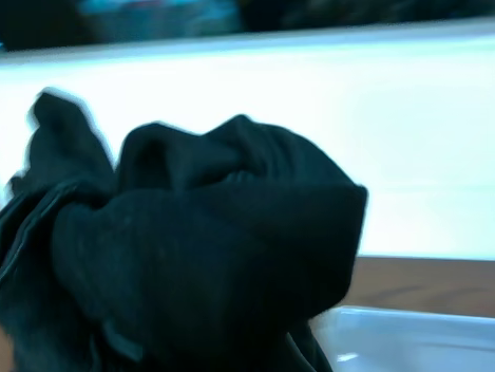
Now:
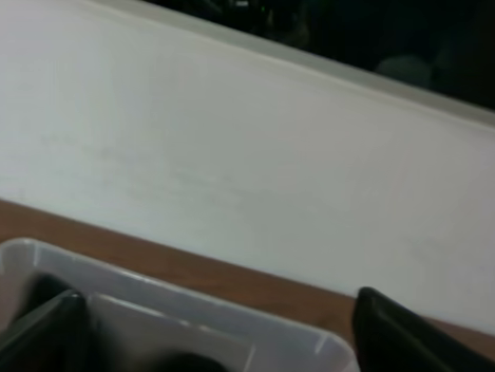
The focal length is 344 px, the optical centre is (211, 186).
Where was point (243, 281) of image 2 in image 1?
[479, 277]
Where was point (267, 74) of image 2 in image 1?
[478, 62]
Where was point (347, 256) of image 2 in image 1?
out of view
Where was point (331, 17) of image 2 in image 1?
out of view
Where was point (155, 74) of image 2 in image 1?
[349, 102]
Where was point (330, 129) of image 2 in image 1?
out of view
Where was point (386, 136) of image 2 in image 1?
out of view
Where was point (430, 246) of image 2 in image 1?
out of view
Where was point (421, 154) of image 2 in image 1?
out of view
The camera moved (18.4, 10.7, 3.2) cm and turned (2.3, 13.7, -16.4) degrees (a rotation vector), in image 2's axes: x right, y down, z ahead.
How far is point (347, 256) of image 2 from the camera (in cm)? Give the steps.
In image 1: out of view, so can't triangulate
Estimated depth: about 61.9 cm
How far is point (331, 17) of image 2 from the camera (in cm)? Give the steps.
In image 1: out of view, so can't triangulate
Estimated depth: about 53.9 cm
